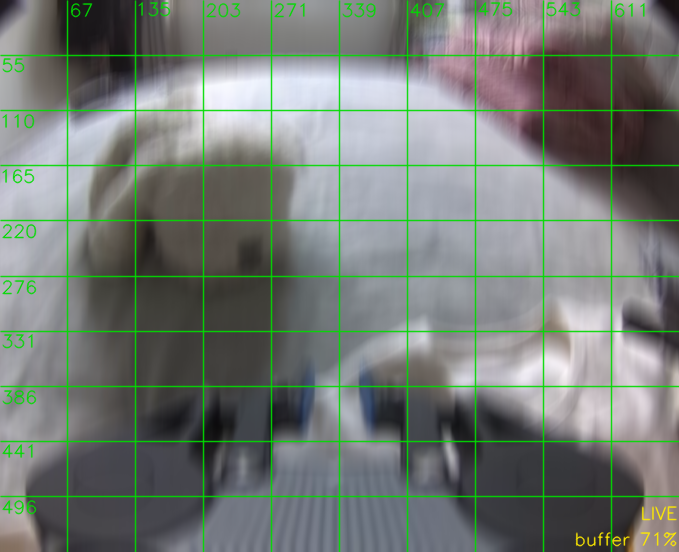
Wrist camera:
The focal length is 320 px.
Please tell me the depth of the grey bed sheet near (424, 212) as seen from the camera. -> about 32.9 centimetres
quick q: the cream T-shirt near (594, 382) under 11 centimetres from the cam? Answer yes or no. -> no
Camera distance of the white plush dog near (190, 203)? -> about 19.7 centimetres
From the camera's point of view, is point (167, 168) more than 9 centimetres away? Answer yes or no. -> yes
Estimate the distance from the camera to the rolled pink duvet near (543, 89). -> about 50.3 centimetres
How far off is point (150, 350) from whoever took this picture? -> about 20.0 centimetres
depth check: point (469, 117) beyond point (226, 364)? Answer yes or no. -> yes
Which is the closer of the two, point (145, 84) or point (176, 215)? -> point (176, 215)
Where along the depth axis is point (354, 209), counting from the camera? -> about 32.4 centimetres
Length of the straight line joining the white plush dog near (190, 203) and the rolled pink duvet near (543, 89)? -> about 79.6 centimetres
